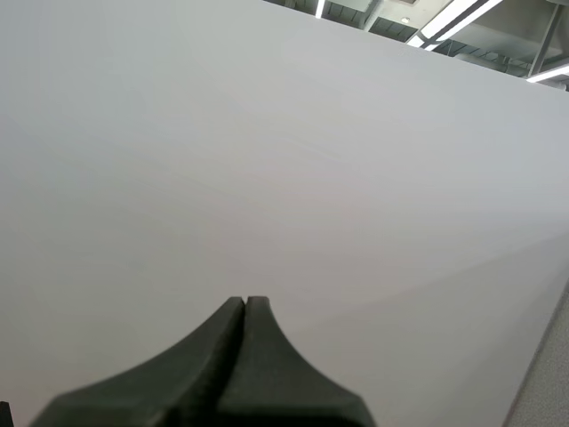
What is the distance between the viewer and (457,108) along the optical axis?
447 mm

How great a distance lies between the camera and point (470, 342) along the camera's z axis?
50.7 cm

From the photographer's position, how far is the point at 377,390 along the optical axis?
523 mm

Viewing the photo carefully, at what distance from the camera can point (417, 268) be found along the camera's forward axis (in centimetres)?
48.6

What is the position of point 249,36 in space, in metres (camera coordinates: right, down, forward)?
(-0.047, -0.228, 0.430)

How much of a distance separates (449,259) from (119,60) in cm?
51.6

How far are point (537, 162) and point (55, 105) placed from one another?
2.117 feet

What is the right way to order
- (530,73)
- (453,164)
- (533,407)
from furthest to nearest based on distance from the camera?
(530,73), (533,407), (453,164)

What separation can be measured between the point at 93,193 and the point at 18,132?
124 millimetres

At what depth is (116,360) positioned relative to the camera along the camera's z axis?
522 millimetres

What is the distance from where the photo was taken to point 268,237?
1.574ft

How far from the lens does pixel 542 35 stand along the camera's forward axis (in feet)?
11.895

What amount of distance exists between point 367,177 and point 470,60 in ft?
15.315

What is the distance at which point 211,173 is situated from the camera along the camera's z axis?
0.463 metres

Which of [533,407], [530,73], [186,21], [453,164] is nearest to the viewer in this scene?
[186,21]

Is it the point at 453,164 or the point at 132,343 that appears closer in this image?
the point at 453,164

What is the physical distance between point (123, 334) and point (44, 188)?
0.236 meters

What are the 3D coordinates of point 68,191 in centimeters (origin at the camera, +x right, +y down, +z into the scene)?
(-30.0, -3.5, 47.0)

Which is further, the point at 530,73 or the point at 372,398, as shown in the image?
the point at 530,73

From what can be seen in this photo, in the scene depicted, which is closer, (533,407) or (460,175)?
(460,175)

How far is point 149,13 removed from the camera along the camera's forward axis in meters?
0.426

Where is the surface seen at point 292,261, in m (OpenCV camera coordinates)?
(0.007, 0.062, 0.486)

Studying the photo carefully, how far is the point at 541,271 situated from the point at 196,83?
1.783 ft
